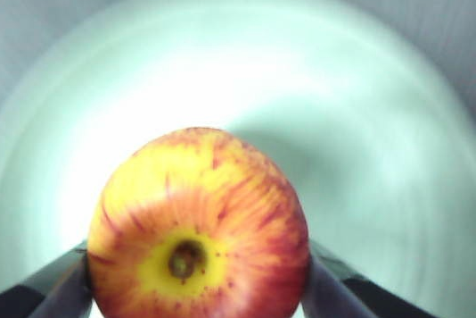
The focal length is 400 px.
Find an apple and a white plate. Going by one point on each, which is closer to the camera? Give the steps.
Apple: pixel (200, 254), depth ≈ 10.9 cm
White plate: pixel (283, 66), depth ≈ 16.9 cm
Depths: 10.9 < 16.9
Answer: apple
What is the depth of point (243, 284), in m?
0.104
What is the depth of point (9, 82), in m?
0.204
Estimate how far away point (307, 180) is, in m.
0.167
